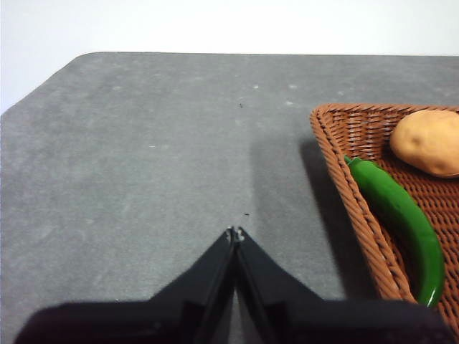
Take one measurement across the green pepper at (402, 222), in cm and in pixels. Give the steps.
Physical size ≈ 12.6 cm
Opposite edges: (372, 162), (440, 295)
Apparent size = √((440 - 372)² + (295 - 162)²) = 149 px
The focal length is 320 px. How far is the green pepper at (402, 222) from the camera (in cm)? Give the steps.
Depth = focal length · physical size / apparent size = 320 · 12.6 / 149 = 27.1 cm
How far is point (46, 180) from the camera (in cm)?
34.0
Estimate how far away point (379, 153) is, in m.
0.368
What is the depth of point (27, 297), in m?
0.232
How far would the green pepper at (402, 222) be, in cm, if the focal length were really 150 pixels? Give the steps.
Depth = focal length · physical size / apparent size = 150 · 12.6 / 149 = 12.7 cm
